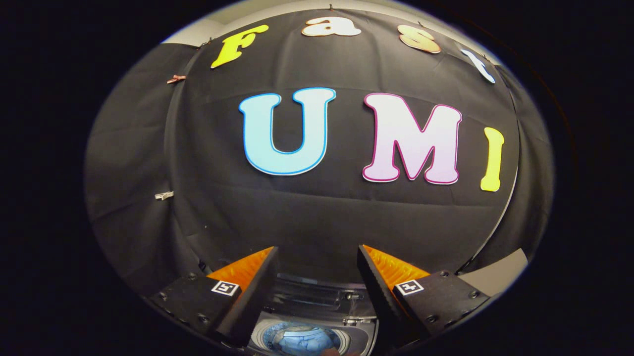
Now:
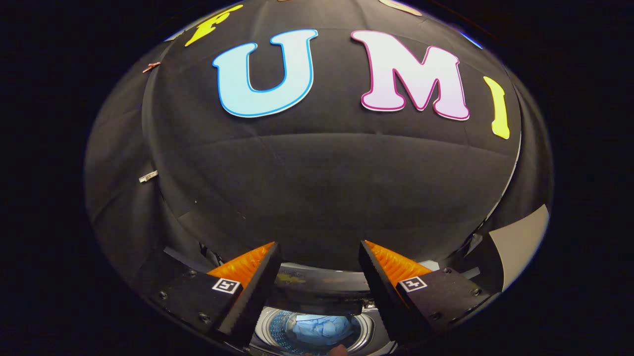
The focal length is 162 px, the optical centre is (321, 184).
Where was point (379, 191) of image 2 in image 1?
[367, 237]
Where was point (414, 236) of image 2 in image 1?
hidden
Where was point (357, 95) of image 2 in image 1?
[360, 166]
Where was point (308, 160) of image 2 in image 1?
[316, 212]
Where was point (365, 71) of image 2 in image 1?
[370, 142]
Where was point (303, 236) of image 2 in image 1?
[303, 266]
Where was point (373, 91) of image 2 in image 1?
[373, 164]
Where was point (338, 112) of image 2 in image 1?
[342, 179]
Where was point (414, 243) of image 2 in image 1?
hidden
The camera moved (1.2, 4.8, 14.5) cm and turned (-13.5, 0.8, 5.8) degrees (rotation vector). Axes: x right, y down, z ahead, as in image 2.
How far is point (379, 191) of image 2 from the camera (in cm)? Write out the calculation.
In image 1: (367, 237)
Lens distortion: too large to triangulate
Estimated depth ≈ 42.1 cm
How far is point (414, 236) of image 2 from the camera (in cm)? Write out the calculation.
In image 1: hidden, so can't triangulate
Estimated depth ≈ 50.6 cm
